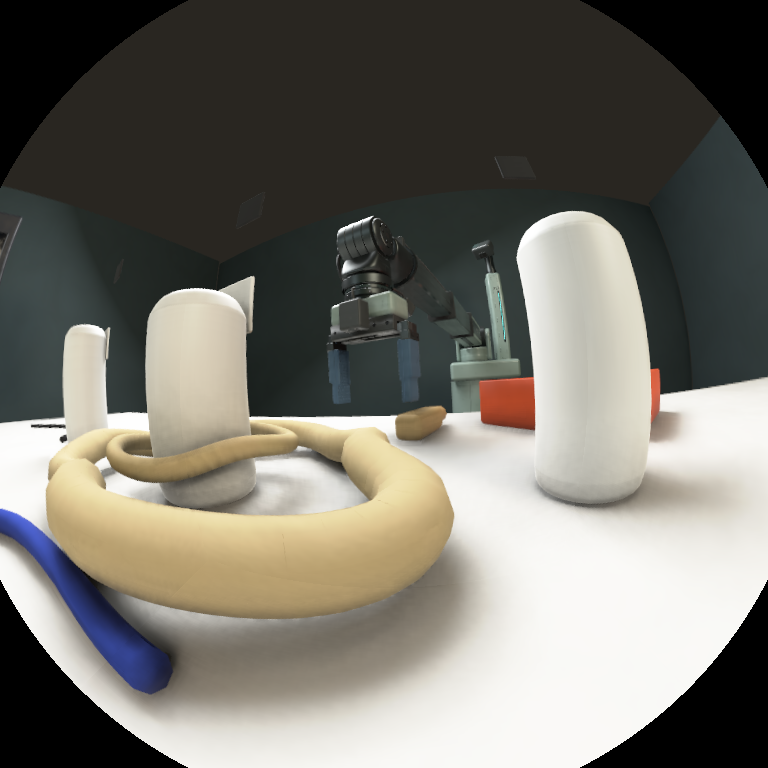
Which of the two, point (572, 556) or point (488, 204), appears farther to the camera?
point (488, 204)

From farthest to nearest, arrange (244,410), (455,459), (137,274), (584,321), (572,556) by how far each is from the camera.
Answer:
(137,274) → (455,459) → (244,410) → (584,321) → (572,556)

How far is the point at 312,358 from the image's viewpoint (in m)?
2.118

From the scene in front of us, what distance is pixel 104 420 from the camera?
0.190 meters

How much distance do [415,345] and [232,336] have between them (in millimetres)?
220

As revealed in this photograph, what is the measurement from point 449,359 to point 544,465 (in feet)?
5.753

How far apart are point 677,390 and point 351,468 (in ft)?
9.131

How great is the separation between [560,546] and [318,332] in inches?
85.82

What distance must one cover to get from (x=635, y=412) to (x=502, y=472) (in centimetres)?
9.6

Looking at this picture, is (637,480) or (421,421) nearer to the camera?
(637,480)

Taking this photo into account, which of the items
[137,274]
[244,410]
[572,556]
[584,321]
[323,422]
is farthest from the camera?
[137,274]

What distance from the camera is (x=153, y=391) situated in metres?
0.101

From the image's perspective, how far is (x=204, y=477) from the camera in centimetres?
10.8

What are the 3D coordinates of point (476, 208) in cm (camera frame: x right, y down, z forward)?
(76.0, -144.3, 170.3)

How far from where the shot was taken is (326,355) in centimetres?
207.9

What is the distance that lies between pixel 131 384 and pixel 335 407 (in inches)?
74.25

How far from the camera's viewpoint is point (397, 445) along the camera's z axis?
261mm

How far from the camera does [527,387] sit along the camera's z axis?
262 mm

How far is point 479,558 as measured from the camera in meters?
0.072

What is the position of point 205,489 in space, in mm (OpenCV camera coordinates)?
(-95, 56, 107)

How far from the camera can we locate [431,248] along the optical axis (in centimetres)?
182.2

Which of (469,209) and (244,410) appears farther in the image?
(469,209)

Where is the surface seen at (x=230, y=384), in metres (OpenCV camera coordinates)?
(-0.085, 0.000, 0.127)
